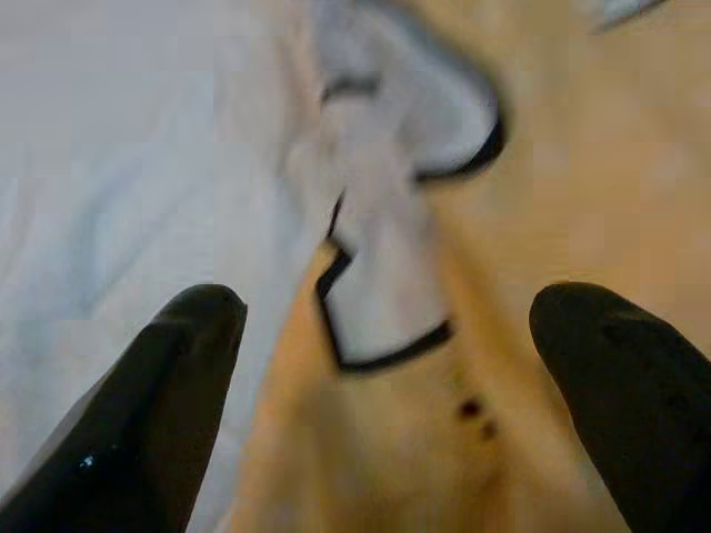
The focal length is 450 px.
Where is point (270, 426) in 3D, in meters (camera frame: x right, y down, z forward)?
(-0.027, 0.051, 0.139)

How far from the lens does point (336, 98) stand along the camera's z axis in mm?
172

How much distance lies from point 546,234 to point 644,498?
0.07 meters

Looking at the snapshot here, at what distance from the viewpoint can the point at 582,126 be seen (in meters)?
0.13

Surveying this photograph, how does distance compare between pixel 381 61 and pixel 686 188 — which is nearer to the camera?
pixel 686 188

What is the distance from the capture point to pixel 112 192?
20.8 centimetres

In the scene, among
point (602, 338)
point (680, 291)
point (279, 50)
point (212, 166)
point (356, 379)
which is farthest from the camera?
point (279, 50)

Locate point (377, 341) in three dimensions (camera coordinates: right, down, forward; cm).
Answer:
(0.6, 2.4, 13.8)

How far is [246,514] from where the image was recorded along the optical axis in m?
0.14

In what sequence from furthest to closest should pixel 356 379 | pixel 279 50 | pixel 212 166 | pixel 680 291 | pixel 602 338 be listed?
pixel 279 50, pixel 212 166, pixel 356 379, pixel 680 291, pixel 602 338

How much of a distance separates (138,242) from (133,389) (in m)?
0.14

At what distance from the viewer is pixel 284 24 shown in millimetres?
287

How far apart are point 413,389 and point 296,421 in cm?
3.7

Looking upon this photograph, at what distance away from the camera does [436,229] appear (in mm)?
138

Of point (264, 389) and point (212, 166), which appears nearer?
point (264, 389)

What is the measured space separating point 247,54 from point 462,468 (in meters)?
0.25

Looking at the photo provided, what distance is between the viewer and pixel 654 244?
11.7cm

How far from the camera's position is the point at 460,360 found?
13.0 centimetres

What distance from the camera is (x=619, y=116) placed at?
136 mm

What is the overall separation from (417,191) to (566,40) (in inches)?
2.89

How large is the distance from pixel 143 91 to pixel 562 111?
0.23 m

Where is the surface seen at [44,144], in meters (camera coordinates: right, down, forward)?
(-0.168, -0.064, 0.241)

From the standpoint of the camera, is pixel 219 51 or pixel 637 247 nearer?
pixel 637 247
